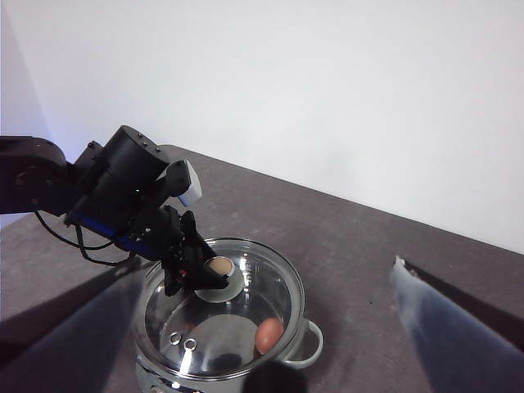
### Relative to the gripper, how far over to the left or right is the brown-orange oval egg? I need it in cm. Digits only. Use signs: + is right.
0.3

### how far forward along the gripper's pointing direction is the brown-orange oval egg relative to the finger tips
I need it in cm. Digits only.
30.6

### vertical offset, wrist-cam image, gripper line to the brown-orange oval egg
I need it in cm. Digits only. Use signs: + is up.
-30.5

